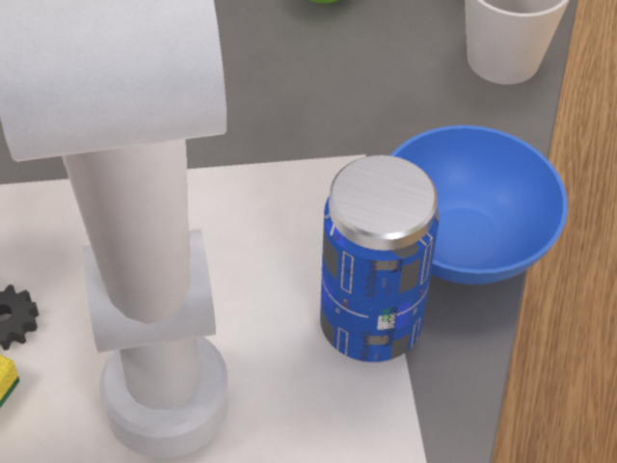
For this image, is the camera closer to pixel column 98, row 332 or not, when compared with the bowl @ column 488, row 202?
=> yes
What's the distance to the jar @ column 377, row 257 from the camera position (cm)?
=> 72.2 centimetres
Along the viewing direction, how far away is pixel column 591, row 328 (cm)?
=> 189.2 centimetres
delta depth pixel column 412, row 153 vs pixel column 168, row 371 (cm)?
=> 15.9 centimetres
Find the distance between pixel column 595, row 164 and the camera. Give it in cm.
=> 209.7 centimetres
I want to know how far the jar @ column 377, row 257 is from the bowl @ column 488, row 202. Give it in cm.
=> 20.2 centimetres
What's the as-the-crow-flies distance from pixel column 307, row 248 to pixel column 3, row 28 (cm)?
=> 53.4 centimetres
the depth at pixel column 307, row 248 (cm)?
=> 87.6 centimetres
